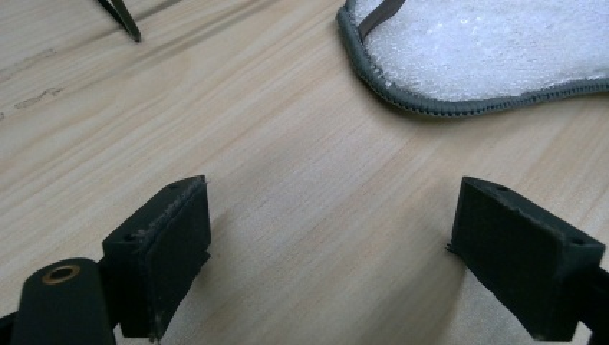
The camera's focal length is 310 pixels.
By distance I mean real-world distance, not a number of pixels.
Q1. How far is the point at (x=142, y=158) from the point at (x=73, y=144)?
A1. about 3 centimeters

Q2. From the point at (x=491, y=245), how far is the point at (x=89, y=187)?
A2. about 13 centimeters

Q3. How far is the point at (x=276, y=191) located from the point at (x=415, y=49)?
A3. about 9 centimeters

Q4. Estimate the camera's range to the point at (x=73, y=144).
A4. about 12 centimeters

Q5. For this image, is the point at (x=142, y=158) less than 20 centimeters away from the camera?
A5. yes

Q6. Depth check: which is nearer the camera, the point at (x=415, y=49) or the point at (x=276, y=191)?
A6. the point at (x=276, y=191)

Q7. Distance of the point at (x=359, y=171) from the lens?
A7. about 12 centimeters

